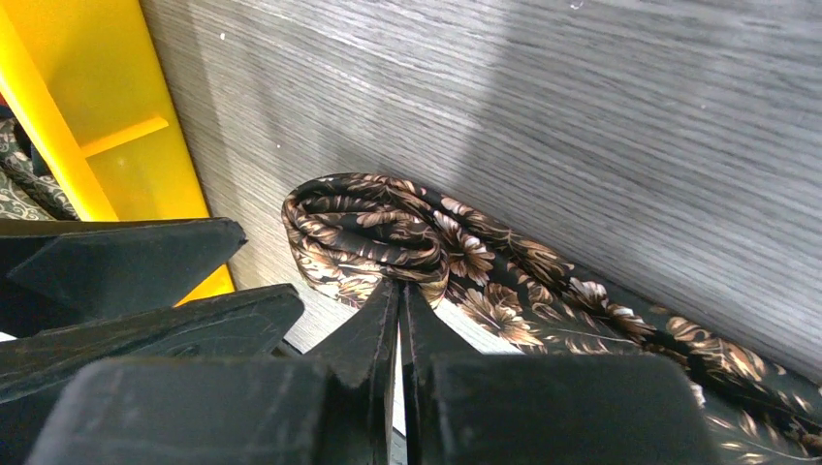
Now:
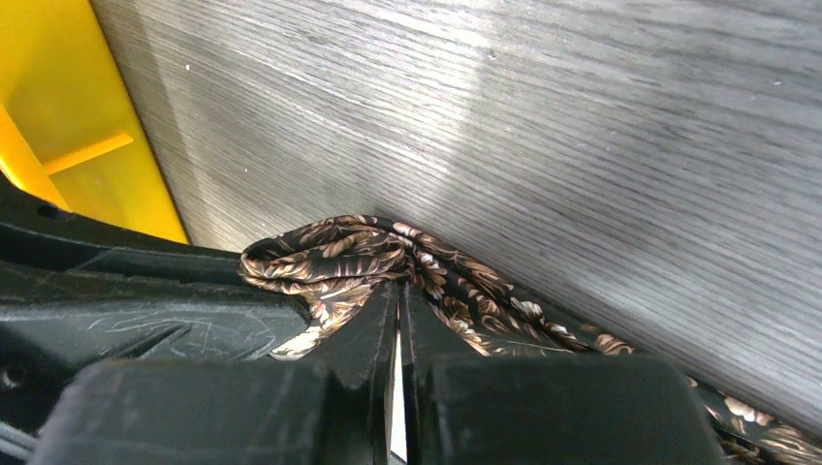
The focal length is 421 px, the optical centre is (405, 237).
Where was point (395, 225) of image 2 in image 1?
[444, 200]
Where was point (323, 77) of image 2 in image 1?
[373, 40]
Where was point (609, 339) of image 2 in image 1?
[682, 322]
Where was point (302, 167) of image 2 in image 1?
[342, 140]
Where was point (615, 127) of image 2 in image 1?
[715, 81]
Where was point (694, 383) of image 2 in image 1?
[782, 371]
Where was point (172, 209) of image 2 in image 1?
[198, 192]
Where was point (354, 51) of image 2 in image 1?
[411, 9]
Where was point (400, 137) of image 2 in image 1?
[457, 102]
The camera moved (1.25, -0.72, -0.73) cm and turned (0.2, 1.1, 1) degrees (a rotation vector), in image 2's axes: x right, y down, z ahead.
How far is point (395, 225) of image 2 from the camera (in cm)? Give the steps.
In image 1: (444, 200)
Lens distortion: small
Corrected for the turn = (444, 200) rotated by (-0.2, -1.1, -1) degrees = (435, 201)
Shift in x = 435 − 395 = 40 px
Pixels from centre = 435 − 405 = 30 px
Depth = (focal length × move right − pixels from centre × move ahead) / shift = (421 × 1.25 − 30 × (-0.73)) / 40 = (526.25 − (-21.9)) / 40 = 548.15 / 40 = 13.7 cm
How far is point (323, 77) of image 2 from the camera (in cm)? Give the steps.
In image 1: (373, 40)
Lens distortion: small
Corrected for the turn = (373, 40) rotated by (-0.2, -1.1, -1) degrees = (361, 42)
Shift in x = 361 − 323 = 38 px
Pixels from centre = 361 − 405 = -44 px
Depth = (focal length × move right − pixels from centre × move ahead) / shift = (421 × 1.25 − (-44) × (-0.73)) / 38 = (526.25 − 32.12) / 38 = 494.13 / 38 = 13.0 cm
